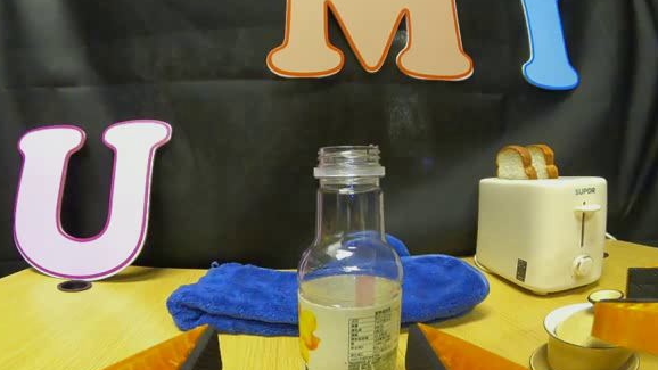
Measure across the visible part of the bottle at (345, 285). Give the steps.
Actual span ≈ 5.2 cm
Edge pixels: (298, 285), (401, 285)
Span in pixels = 401 − 298 = 103 px
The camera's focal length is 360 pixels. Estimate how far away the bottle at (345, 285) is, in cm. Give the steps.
Depth = focal length × actual span / span in pixels = 360 × 5.2 / 103 = 18.2 cm
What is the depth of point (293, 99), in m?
0.569
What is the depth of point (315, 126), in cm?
57.6
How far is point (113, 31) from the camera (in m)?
0.524
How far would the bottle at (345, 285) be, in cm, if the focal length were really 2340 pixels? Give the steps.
Depth = focal length × actual span / span in pixels = 2340 × 5.2 / 103 = 118.1 cm
